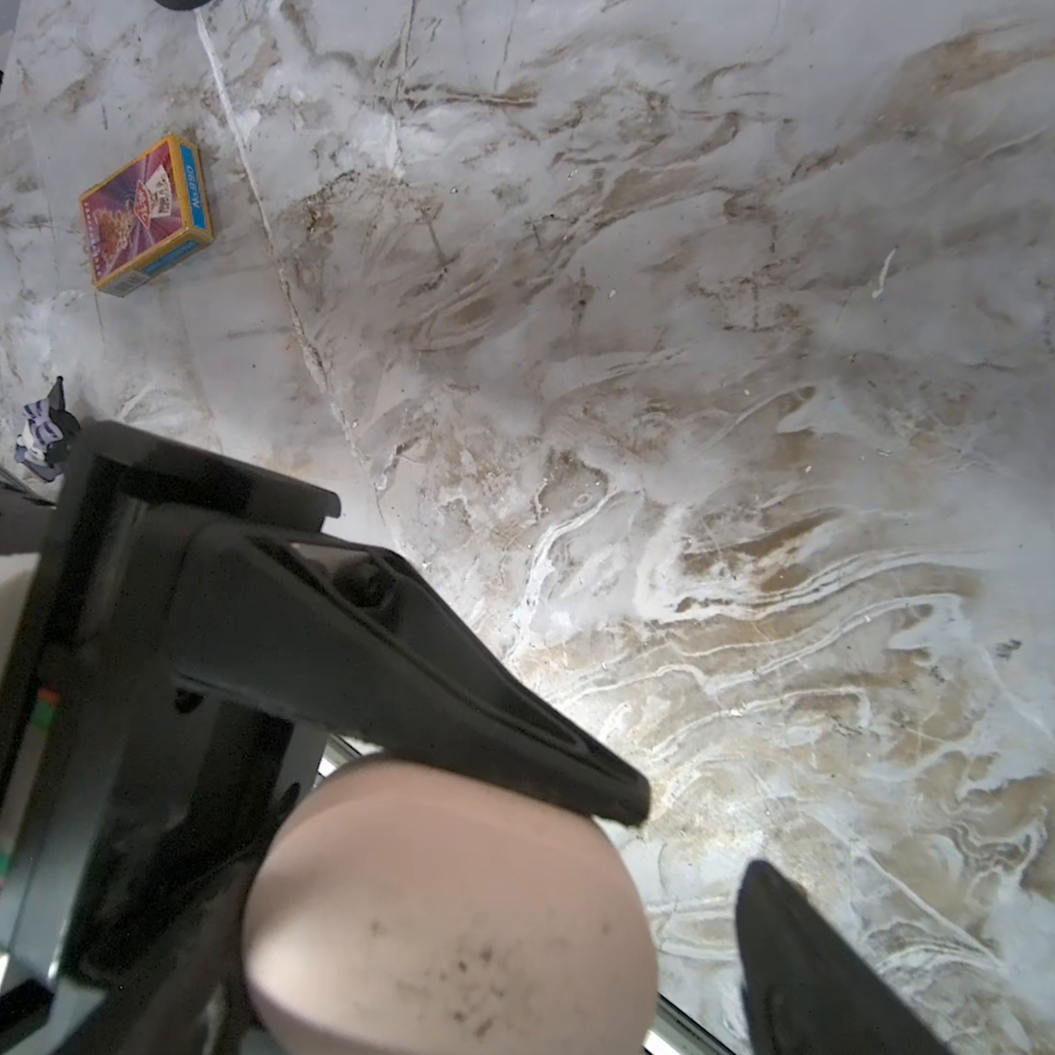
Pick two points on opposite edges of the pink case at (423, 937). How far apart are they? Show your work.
Real size ≈ 5.9 cm
Edge pixels: (250, 889), (656, 1003)
Size in the image = √((656 - 250)² + (1003 - 889)²) = 422 px
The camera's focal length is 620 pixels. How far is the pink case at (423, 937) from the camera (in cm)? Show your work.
Depth = focal length · real size / size in the image = 620 · 5.9 / 422 = 8.7 cm
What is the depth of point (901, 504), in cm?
25.1
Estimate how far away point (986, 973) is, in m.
0.24
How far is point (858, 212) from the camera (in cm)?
25.4
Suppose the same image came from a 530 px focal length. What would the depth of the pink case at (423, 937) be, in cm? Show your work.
Depth = focal length · real size / size in the image = 530 · 5.9 / 422 = 7.4 cm
